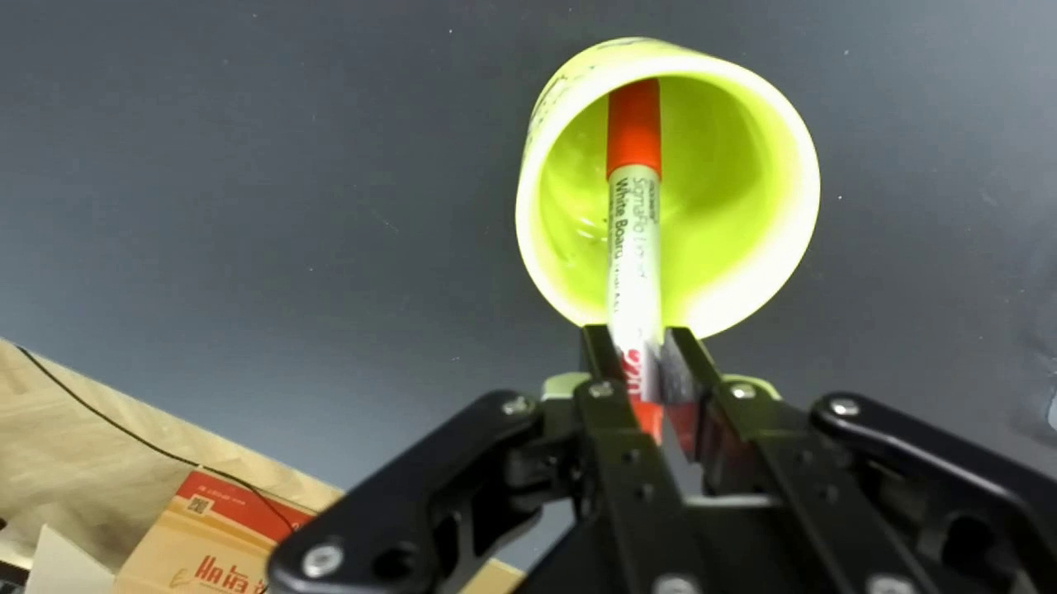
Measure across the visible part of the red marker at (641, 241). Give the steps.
True span ~ 1.5 cm
Opposite edges: (609, 242), (659, 241)
Span in the image = sqrt((659 - 609)**2 + (242 - 241)**2) = 50 px
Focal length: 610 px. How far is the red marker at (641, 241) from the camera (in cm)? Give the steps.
Depth = focal length * true span / span in the image = 610 * 1.5 / 50 = 18.3 cm
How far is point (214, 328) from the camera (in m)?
0.307
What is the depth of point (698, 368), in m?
0.143
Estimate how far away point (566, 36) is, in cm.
23.9
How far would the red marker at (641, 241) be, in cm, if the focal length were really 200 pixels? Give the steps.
Depth = focal length * true span / span in the image = 200 * 1.5 / 50 = 6.0 cm
